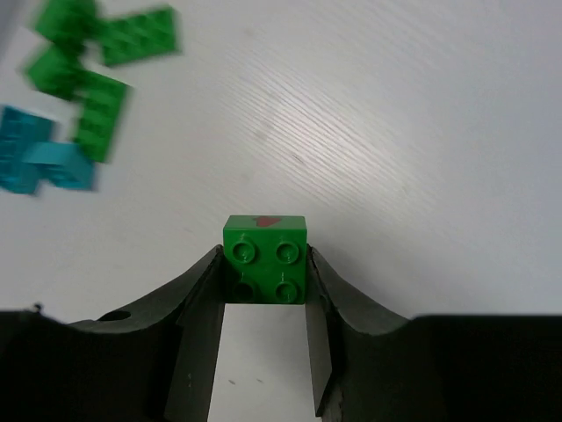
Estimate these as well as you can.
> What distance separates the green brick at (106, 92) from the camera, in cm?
26.0
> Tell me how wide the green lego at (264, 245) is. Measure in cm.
2.9
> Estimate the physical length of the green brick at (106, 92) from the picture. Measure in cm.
6.3
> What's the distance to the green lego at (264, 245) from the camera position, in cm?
12.4
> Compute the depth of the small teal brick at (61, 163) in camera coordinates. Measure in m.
0.244
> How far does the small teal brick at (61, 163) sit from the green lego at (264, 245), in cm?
19.9
